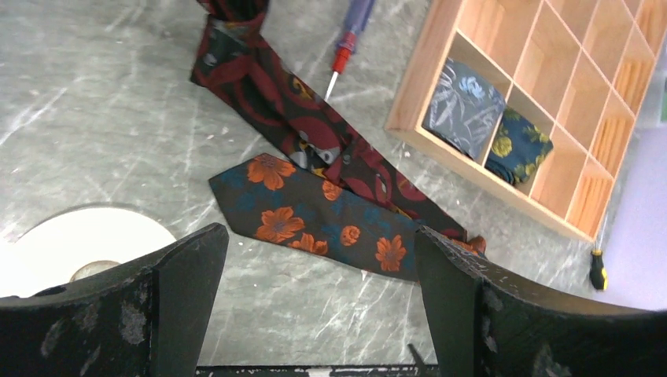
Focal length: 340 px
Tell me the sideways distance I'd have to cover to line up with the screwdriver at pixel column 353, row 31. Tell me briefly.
23 millimetres right, roughly.
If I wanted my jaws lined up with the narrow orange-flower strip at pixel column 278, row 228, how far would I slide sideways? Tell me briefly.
Close to 45 millimetres left.
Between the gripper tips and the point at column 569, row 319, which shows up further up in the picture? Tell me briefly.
The gripper tips are further up in the picture.
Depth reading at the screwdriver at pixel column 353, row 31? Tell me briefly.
Approximately 316 millimetres.
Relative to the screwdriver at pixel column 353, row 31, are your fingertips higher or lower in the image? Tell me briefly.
The fingertips are lower in the image.
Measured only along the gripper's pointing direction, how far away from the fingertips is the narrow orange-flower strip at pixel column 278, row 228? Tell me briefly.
93 millimetres from the fingertips.
